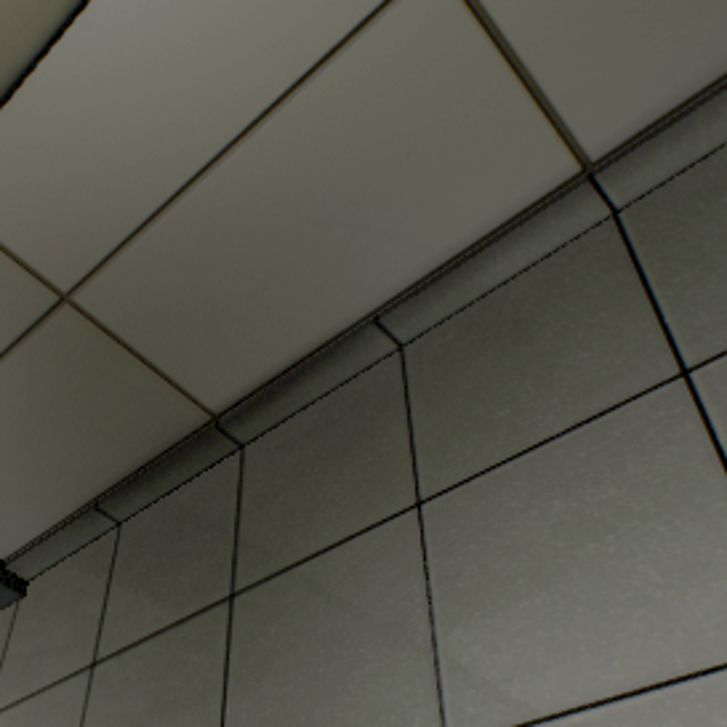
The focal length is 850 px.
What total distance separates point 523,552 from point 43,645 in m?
1.50

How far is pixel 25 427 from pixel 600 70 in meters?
1.53

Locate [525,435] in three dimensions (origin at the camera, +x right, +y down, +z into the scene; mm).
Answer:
(277, 143, 1625)

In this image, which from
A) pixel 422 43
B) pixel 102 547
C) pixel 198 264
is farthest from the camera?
pixel 102 547

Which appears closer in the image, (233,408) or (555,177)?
(555,177)

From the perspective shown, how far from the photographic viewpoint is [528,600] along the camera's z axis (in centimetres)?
138

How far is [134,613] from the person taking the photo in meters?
2.06

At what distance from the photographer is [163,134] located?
1.70 m

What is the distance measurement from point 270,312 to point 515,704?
1040mm

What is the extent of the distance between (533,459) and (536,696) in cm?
44

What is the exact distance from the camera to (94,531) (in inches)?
95.0

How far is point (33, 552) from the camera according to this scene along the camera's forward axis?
247cm

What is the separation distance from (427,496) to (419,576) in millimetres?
178

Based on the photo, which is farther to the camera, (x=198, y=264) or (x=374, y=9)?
(x=198, y=264)

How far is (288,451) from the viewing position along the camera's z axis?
207cm

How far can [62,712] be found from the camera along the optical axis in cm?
199

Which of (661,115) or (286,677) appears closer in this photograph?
(286,677)

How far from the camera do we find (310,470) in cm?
197

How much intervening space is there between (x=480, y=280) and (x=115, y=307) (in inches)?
31.8

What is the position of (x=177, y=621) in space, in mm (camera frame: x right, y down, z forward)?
(-446, 619, 1923)

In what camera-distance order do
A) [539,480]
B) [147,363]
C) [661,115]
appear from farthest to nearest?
[147,363], [661,115], [539,480]

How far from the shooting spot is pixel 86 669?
80.2 inches

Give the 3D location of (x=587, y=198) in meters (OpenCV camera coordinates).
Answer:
(0.41, -0.30, 1.84)
